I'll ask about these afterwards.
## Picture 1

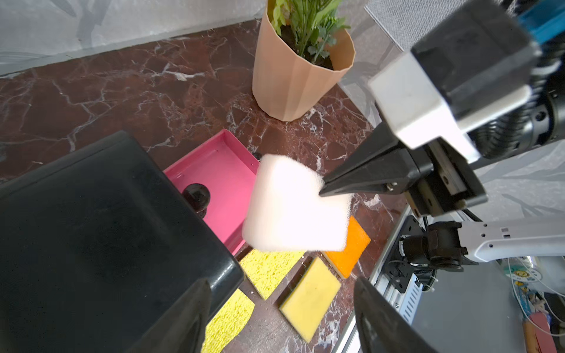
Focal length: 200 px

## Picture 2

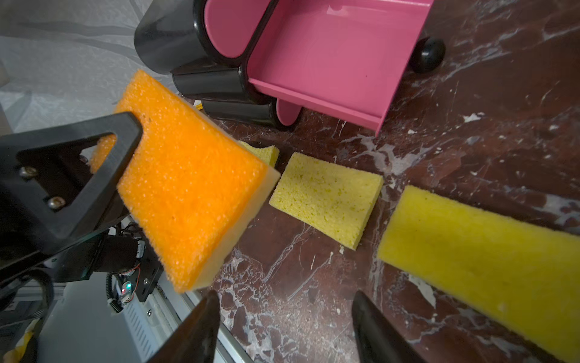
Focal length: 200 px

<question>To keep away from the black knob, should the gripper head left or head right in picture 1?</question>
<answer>Right</answer>
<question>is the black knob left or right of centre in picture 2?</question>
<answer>Right</answer>
